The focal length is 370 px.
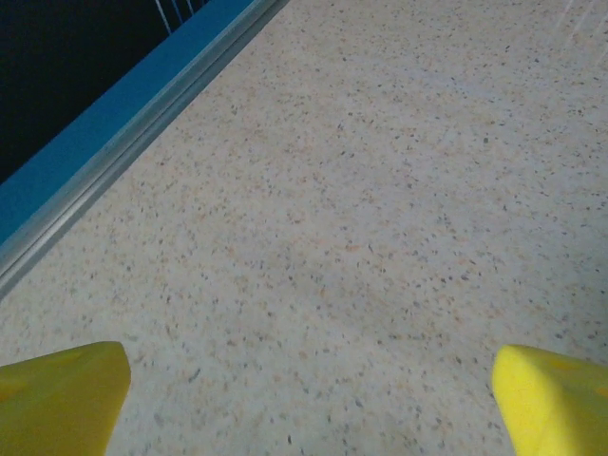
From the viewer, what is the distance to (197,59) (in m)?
0.374

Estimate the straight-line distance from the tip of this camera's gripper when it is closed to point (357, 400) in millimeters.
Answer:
105

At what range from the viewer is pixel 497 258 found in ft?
0.706

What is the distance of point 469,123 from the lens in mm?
271

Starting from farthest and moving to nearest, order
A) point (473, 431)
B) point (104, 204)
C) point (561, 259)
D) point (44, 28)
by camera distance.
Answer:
point (44, 28), point (104, 204), point (561, 259), point (473, 431)

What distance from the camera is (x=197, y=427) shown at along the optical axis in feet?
0.590

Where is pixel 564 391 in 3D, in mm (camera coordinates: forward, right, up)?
(68, 49, -31)

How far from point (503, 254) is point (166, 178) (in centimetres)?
22.6

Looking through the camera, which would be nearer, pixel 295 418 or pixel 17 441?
pixel 17 441

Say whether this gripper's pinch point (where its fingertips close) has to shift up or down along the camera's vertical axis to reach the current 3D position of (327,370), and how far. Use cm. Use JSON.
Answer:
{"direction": "down", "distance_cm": 3.9}

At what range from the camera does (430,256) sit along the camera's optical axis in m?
0.219

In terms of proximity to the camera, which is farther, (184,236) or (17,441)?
(184,236)

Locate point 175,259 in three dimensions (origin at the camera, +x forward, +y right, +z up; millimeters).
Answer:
(229, -80, -20)

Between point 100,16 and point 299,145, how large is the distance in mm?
211

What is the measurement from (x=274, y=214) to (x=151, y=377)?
0.385 feet

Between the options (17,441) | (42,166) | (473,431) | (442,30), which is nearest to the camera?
(17,441)

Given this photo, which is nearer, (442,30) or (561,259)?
(561,259)

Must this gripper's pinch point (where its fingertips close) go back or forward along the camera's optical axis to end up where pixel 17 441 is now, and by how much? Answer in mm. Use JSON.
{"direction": "back", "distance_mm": 32}

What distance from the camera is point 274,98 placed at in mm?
299

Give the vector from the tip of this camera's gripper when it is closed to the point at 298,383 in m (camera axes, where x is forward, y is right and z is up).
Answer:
(0.094, -0.004, -0.045)

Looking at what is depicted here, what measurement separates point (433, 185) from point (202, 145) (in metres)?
0.169

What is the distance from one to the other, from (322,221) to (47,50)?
0.835 ft

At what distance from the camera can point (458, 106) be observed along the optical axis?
0.281m

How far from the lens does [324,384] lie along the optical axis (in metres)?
0.187

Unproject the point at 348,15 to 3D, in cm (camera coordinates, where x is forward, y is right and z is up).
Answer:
(35.3, 4.3, 20.4)

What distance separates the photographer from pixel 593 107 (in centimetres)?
27.1

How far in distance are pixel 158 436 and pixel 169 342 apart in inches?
1.79
